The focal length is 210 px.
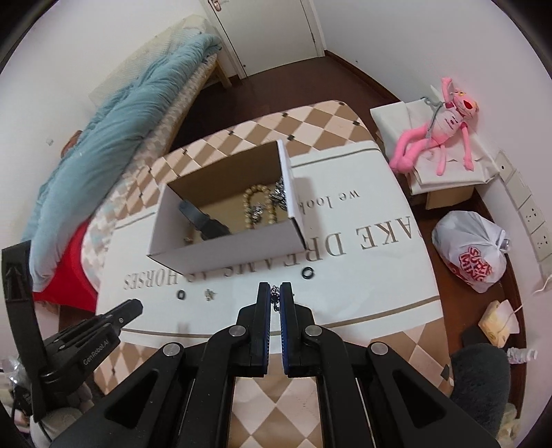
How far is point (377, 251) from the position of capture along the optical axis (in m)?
0.215

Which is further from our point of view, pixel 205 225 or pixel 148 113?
pixel 148 113

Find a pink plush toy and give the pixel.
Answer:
(445, 127)

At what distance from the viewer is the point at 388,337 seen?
6.73 inches

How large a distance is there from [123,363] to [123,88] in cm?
223.0

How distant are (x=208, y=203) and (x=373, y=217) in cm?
24.0

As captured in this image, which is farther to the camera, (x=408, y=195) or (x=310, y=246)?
(x=408, y=195)

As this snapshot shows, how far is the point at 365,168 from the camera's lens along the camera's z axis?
27.1 cm

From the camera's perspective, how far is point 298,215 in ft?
0.703

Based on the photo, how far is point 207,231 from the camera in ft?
0.838

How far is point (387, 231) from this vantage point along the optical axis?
221 millimetres

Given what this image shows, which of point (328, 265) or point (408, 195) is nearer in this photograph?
point (328, 265)

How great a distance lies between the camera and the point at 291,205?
0.189 meters

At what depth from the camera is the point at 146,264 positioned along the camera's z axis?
315 mm

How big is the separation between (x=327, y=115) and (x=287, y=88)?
1.383m

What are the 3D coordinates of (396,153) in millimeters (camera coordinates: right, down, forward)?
(376, -248, 543)

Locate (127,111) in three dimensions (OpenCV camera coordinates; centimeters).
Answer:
(-48.7, -40.8, 49.1)

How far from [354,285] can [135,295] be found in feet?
1.094
